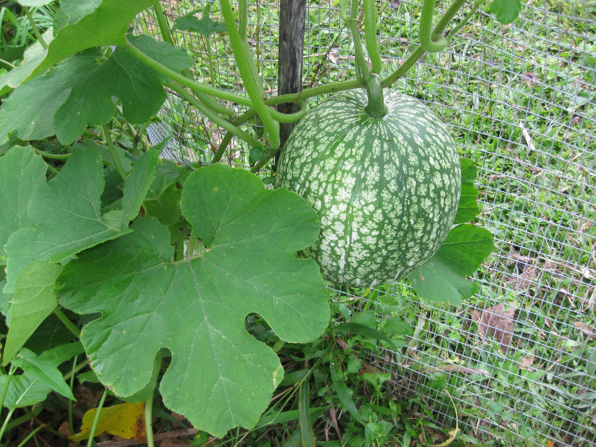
The yellow leaf @ 116,422 and the chilacayote squash @ 372,186 are 48 cm apart.
Of the chilacayote squash @ 372,186 and the yellow leaf @ 116,422, the camera is closer to the chilacayote squash.
Measured across, the chilacayote squash @ 372,186 comes to 20 cm.
